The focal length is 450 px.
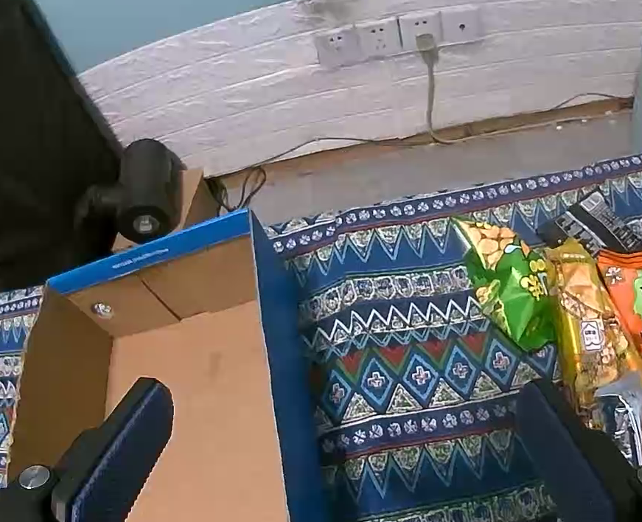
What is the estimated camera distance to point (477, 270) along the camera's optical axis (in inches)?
14.37

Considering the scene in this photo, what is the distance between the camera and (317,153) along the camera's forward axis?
1.059m

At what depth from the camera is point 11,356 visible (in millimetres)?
470

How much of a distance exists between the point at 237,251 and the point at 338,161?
0.727 metres

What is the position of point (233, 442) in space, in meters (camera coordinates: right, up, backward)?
(-0.076, -0.156, -0.363)

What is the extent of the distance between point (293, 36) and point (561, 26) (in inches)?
22.74

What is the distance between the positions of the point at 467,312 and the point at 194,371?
0.259 meters

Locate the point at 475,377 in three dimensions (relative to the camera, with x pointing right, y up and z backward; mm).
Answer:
(125, -95, -345)

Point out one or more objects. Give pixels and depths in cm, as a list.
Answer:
- blue patterned cloth [419,407]: 33.3 cm
- empty blue cardboard box [198,407]: 39.0 cm

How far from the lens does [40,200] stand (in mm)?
707

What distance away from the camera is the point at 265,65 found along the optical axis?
0.862 meters

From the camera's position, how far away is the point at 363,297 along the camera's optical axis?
1.277 feet

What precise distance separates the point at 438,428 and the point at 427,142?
2.749 feet

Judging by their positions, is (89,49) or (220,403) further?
(89,49)

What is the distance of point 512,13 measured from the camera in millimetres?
770

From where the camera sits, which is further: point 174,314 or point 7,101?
point 7,101

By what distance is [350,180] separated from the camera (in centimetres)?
103.1

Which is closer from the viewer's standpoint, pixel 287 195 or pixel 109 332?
pixel 109 332
